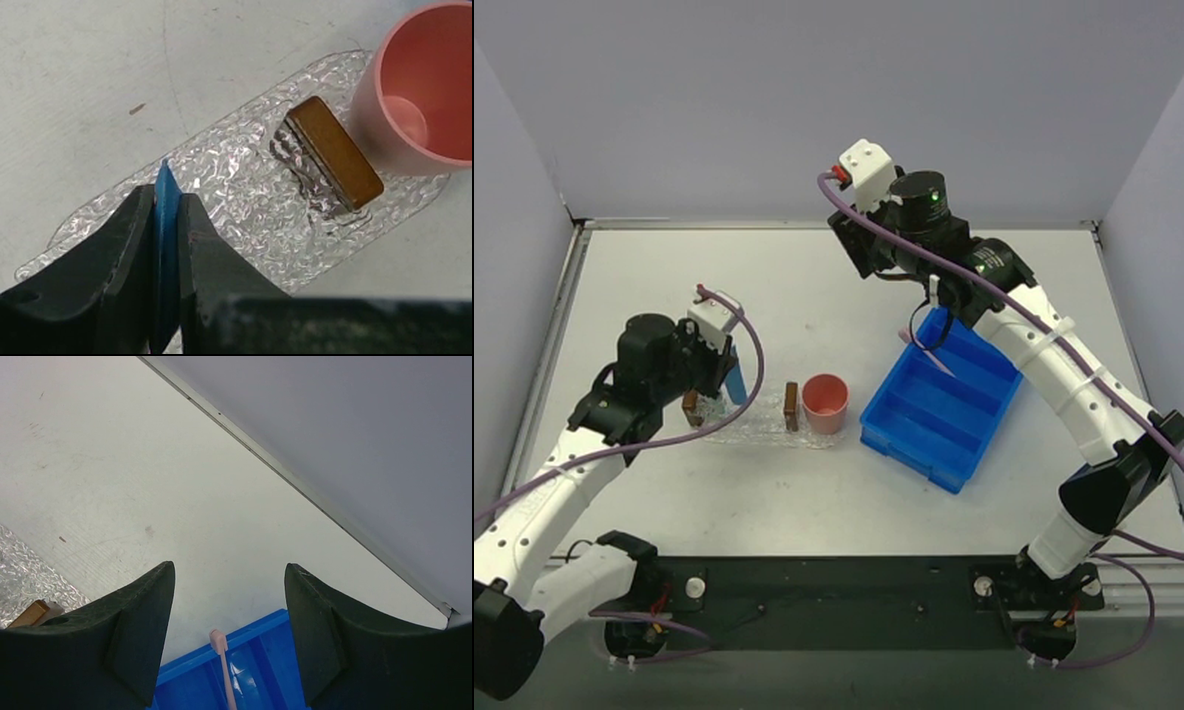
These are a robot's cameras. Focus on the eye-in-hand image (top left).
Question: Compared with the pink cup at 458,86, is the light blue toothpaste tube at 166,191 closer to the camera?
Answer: Yes.

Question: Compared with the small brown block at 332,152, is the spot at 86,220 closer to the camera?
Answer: No.

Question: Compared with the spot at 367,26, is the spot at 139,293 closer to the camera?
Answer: Yes.

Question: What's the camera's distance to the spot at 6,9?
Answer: 13.8 inches.

